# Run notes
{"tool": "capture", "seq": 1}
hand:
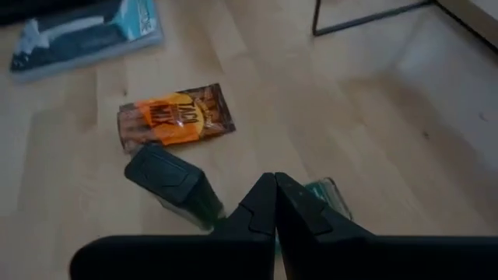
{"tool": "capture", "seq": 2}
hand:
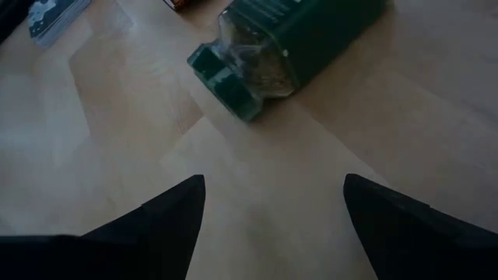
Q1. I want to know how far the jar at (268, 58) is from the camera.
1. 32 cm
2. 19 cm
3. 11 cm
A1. 3. 11 cm

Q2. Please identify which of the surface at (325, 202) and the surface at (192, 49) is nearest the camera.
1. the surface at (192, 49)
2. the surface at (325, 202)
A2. 2. the surface at (325, 202)

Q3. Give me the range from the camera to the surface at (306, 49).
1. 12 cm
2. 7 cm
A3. 1. 12 cm

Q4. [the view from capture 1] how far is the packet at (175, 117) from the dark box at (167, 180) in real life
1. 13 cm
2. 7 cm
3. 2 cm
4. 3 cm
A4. 1. 13 cm

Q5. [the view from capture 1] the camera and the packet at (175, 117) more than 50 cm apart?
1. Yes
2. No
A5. 2. No

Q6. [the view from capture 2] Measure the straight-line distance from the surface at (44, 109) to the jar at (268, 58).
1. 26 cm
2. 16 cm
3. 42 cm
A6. 1. 26 cm

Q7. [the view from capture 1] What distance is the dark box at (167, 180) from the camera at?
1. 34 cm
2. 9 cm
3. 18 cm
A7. 3. 18 cm

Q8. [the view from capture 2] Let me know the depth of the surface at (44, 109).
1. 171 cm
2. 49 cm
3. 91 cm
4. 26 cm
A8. 4. 26 cm

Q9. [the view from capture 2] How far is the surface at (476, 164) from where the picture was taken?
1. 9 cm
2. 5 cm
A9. 1. 9 cm

